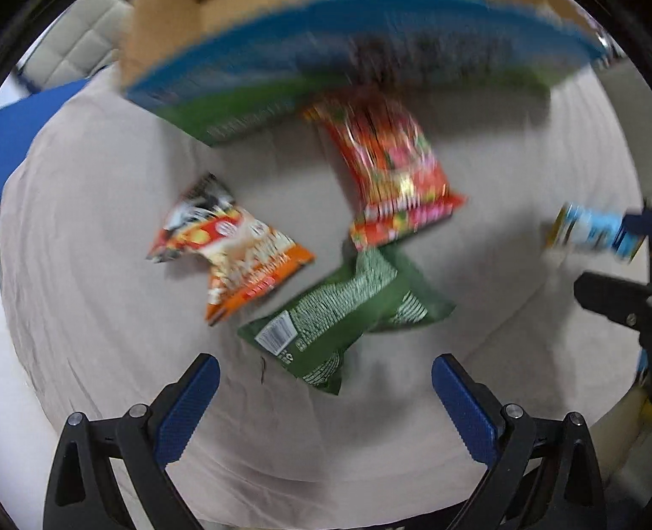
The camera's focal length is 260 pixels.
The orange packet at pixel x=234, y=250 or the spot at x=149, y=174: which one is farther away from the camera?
It's the spot at x=149, y=174.

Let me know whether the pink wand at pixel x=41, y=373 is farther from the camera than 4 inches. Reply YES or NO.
I don't see a pink wand.

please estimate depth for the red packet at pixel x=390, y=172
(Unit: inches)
Estimated at 5.2 inches.

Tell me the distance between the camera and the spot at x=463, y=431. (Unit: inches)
Roughly 2.7 inches from the viewpoint.

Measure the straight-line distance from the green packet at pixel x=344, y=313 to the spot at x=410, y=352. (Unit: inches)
Around 2.6 inches, point to point.

